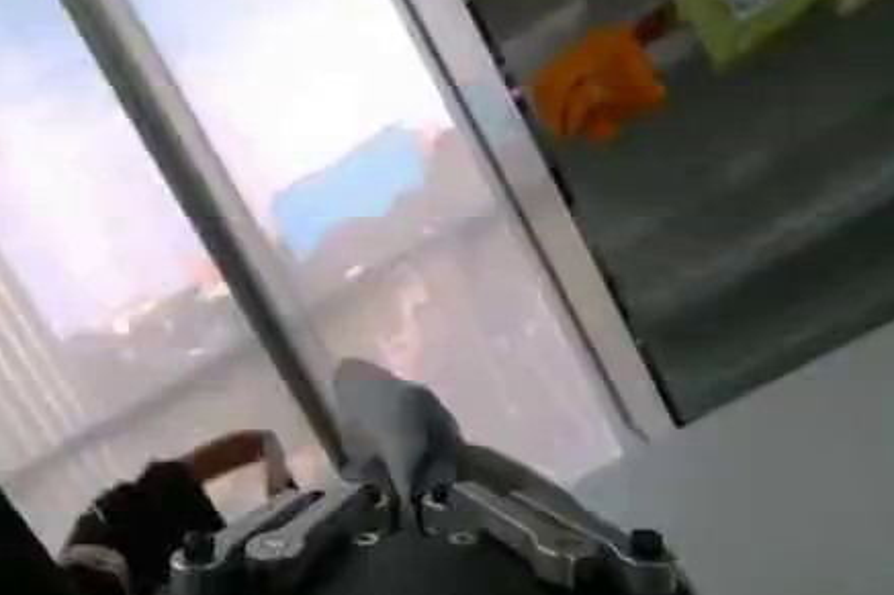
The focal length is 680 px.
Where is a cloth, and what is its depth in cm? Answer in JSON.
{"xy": [596, 88], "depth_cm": 104.7}
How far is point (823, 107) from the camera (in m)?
1.396
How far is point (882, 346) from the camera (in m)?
0.565
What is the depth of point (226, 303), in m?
1.815
